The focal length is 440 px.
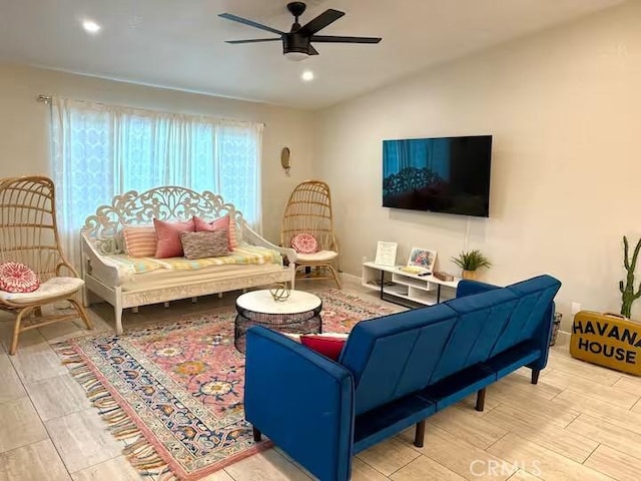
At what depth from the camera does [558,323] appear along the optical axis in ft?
12.9

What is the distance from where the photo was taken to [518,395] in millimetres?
2957

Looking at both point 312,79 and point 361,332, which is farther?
point 312,79

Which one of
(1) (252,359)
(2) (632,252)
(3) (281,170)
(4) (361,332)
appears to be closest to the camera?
(4) (361,332)

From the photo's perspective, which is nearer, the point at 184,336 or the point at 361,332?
the point at 361,332

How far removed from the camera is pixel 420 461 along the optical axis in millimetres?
2244

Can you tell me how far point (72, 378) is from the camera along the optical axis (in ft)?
9.96

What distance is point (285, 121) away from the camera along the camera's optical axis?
245 inches

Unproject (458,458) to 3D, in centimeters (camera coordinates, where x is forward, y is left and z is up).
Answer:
(227, -71, -112)

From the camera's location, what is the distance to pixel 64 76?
4.41 m

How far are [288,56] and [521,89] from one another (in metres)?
2.32

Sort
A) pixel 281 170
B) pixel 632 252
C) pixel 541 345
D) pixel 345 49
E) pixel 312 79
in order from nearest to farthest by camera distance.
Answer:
pixel 541 345 → pixel 632 252 → pixel 345 49 → pixel 312 79 → pixel 281 170

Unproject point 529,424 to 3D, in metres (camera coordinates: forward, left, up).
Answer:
(2.60, -1.24, -1.09)

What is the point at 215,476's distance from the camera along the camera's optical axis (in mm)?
2098

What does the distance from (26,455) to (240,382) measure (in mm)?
1254

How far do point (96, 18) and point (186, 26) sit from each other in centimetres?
66

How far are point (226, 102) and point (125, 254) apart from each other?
2272 mm

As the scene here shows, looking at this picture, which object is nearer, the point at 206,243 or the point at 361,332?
the point at 361,332

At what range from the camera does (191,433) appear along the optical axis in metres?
2.43

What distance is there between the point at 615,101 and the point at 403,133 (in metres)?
2.20

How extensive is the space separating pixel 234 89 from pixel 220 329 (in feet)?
9.39

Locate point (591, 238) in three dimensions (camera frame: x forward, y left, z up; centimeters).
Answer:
(379, -233, 1)

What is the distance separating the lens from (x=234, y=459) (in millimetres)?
2219
